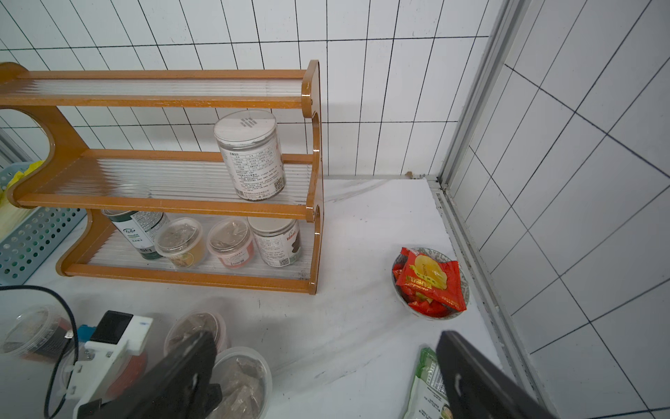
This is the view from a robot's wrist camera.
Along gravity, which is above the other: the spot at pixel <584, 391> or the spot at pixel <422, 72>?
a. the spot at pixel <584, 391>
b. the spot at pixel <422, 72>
b. the spot at pixel <422, 72>
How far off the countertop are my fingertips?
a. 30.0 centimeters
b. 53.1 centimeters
a. 30.0 centimeters
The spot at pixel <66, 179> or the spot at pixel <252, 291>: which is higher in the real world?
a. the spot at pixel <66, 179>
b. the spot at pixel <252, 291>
a. the spot at pixel <66, 179>
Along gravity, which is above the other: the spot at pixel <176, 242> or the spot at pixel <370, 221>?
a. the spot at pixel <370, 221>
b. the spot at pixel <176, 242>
b. the spot at pixel <176, 242>
